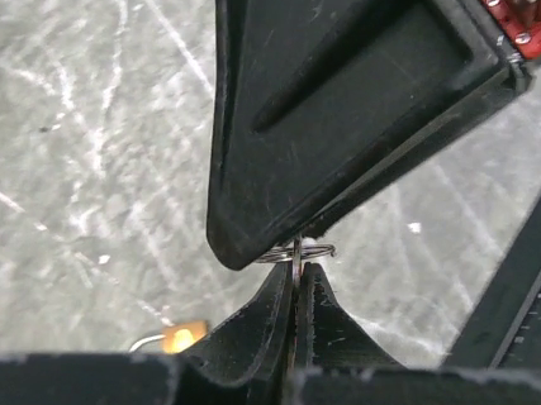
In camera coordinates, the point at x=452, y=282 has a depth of 38.0 centimetres.
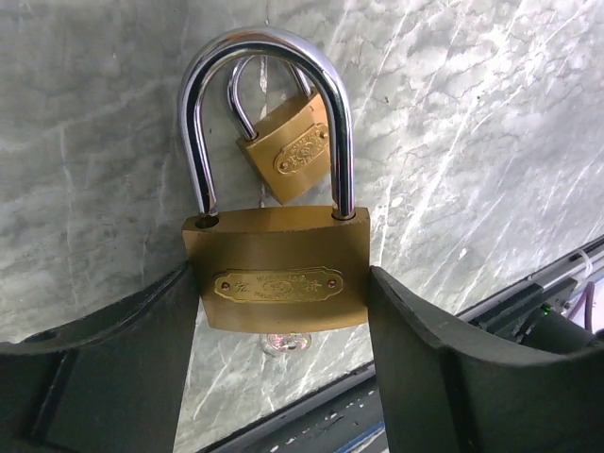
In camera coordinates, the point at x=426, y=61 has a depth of 17.2 centimetres.
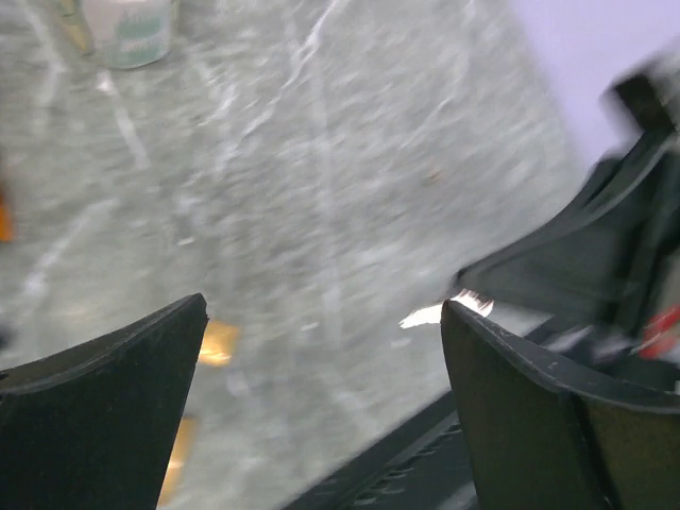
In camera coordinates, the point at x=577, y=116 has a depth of 67.0 centimetres.
